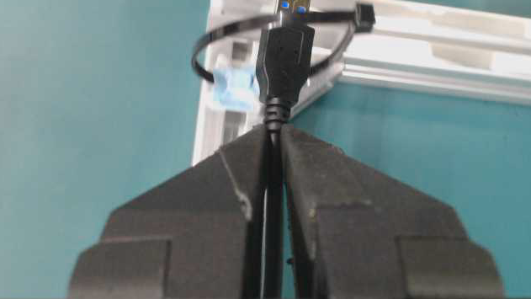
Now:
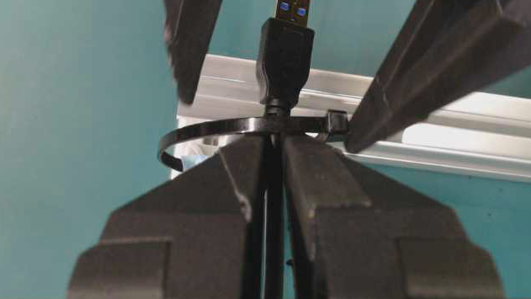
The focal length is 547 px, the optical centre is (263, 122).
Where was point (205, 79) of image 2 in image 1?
[226, 0]
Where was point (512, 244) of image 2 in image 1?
[527, 166]
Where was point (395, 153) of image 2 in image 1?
[411, 73]
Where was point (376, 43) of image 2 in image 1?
out of view
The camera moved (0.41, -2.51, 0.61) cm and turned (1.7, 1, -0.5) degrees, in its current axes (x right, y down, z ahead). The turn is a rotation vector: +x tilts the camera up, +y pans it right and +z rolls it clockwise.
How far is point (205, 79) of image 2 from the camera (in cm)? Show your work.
Same point in image 1: (226, 0)
Lens distortion: small
With the camera's turn undone = (226, 0) rotated by (-1.7, -1, 0.5) degrees = (218, 16)
Disparity in y = 16 - 79 = -63 px
Pixels from centre = 16 - 122 = -106 px
Depth = (focal length · move down - pixels from centre · move ahead) / disparity = (547 · (-2.51) - (-106) · 0.61) / (-63) = (-1372.97 - (-64.66)) / (-63) = -1308.31 / (-63) = 20.8 cm
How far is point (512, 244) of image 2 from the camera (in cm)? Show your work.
Same point in image 1: (527, 166)
Lens distortion: small
With the camera's turn undone = (527, 166) rotated by (-1.7, -1, 0.5) degrees = (516, 184)
Disparity in y = 184 - 244 = -60 px
Pixels from centre = 184 - 122 = 62 px
Depth = (focal length · move down - pixels from centre · move ahead) / disparity = (547 · (-2.51) - 62 · 0.61) / (-60) = (-1372.97 - 37.82) / (-60) = -1410.79 / (-60) = 23.5 cm
